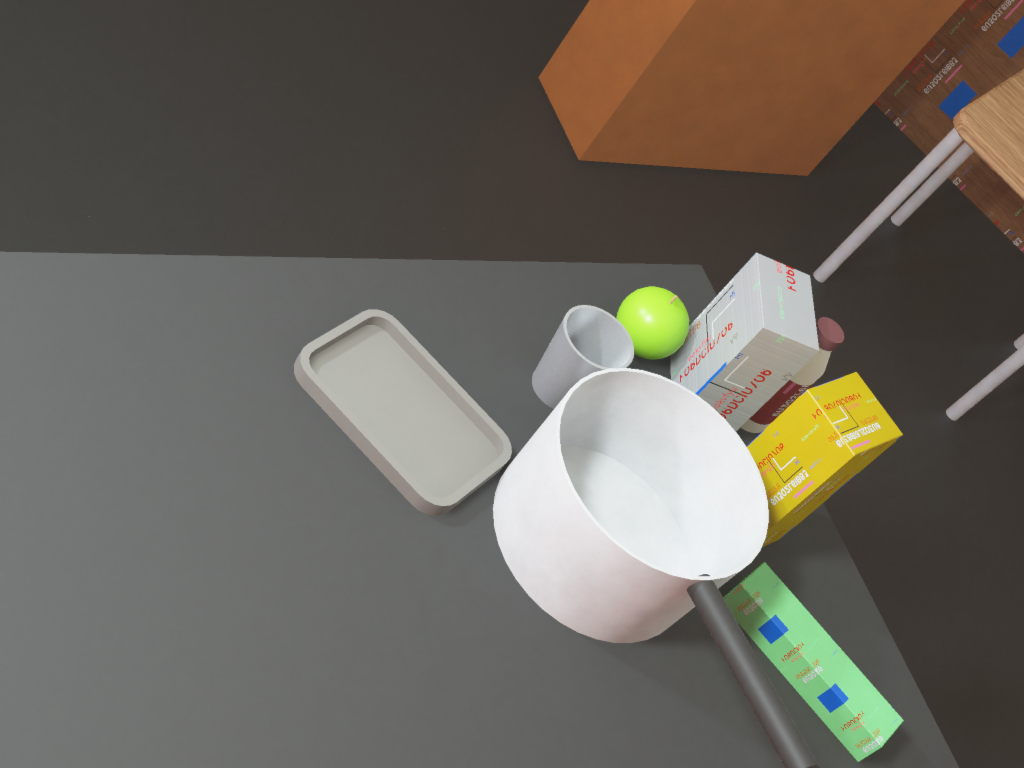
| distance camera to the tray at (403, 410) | 4 ft |
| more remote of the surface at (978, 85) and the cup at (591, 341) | The surface at (978, 85) |
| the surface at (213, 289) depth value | 4 ft |
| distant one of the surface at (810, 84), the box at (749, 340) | The surface at (810, 84) |
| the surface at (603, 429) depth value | 4 ft |
